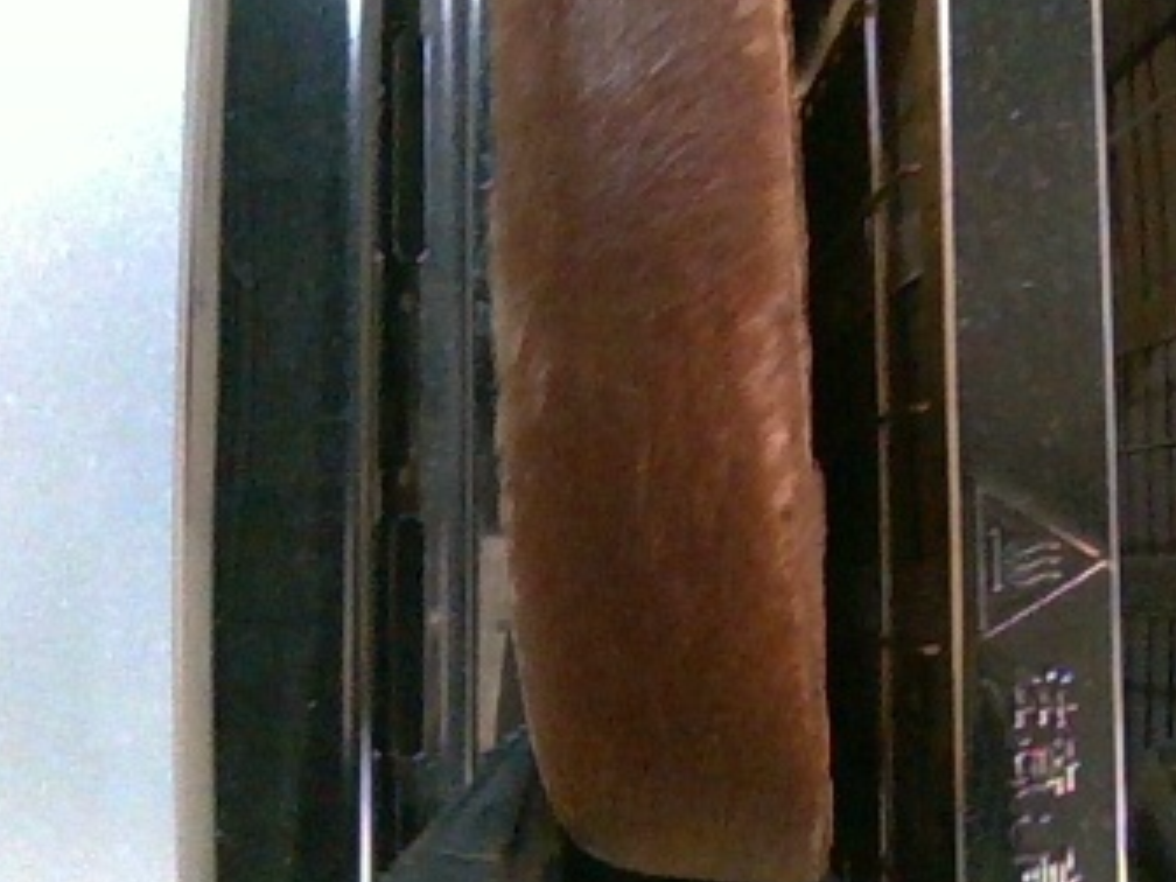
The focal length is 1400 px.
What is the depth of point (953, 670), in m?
0.130
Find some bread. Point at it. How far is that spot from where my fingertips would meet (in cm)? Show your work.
Where the fingertips would meet: pixel (847, 787), depth ≈ 10.0 cm
Bread: pixel (649, 250), depth ≈ 8.3 cm
Forward = object depth - fingertip depth = 8.3 - 10.0 = -1.7 cm
Right of the fingertips ≈ -1.3 cm
Down from the fingertips ≈ -3.6 cm
Straight-line distance = √(forward² + right² + down²) = √((-1.7)² + (-1.3)² + (-3.6)²) = 4.2 cm
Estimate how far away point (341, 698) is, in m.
0.125
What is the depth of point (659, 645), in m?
0.085
